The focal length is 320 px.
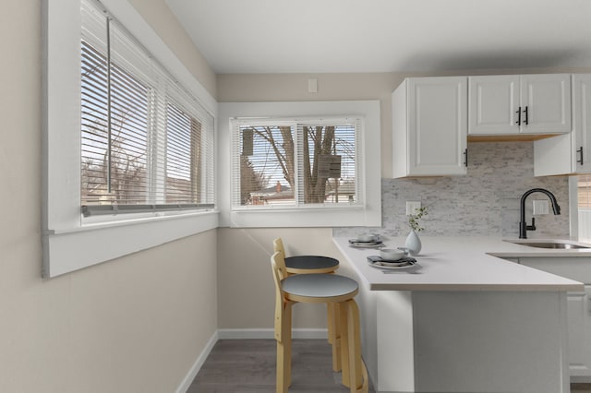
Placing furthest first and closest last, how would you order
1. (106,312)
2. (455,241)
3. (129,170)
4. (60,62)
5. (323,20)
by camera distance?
(455,241), (323,20), (129,170), (106,312), (60,62)

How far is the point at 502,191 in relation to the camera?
107 inches

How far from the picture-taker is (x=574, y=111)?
2318 millimetres

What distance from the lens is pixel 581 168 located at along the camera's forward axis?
233 cm

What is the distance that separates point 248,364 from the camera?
7.61ft

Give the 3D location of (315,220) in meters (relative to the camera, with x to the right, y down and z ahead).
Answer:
(0.17, 0.21, 2.77)

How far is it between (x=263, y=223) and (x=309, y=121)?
3.26 feet

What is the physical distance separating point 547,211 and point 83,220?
322 centimetres

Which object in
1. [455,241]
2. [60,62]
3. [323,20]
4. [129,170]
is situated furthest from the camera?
[455,241]

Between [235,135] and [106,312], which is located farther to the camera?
[235,135]

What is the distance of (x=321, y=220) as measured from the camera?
2.77 m

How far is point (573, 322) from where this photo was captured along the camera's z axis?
2.02 metres

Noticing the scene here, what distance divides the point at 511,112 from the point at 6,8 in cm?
281

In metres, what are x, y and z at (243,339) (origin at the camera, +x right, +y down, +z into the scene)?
(-0.45, 1.25, 2.75)

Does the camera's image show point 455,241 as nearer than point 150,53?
No

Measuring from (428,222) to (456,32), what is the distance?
1.48m

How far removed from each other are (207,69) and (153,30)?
3.21ft

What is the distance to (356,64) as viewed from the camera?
264cm

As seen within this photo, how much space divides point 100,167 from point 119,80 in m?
0.39

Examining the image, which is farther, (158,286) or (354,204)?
(354,204)

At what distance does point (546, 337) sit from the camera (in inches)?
49.8

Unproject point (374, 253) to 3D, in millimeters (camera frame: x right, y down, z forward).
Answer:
(496, 357, 1982)

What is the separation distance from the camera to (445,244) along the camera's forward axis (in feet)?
7.53
